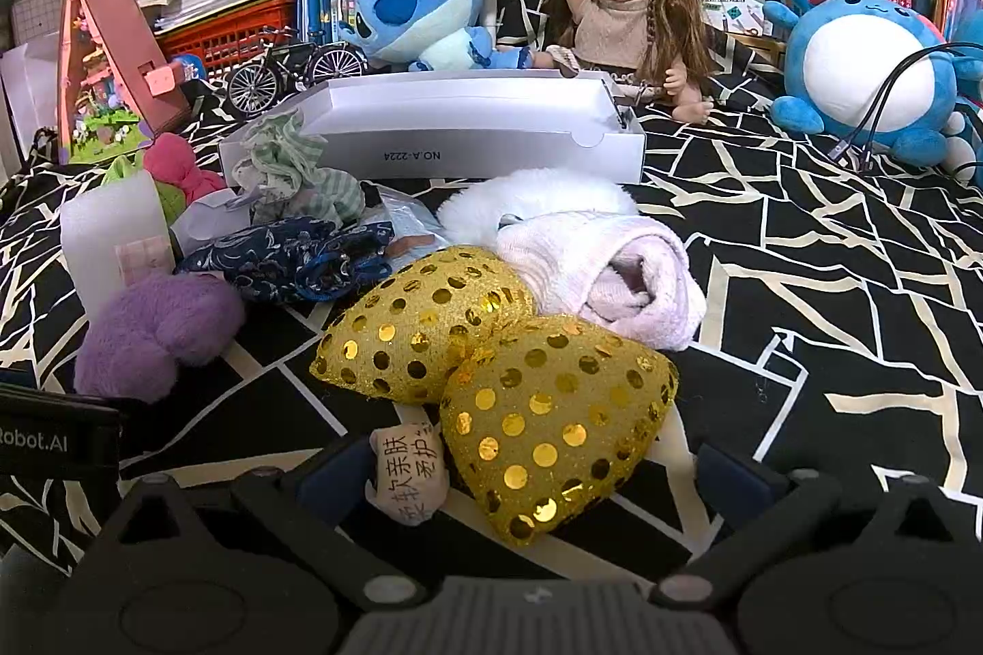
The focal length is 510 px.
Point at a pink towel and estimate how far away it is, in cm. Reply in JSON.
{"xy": [619, 272], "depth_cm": 16.3}
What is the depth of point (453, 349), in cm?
15.6
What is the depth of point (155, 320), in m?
0.153
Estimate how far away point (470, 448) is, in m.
0.129
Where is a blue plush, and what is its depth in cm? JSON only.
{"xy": [418, 5], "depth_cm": 42.1}
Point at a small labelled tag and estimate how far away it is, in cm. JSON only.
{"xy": [411, 484], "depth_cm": 13.2}
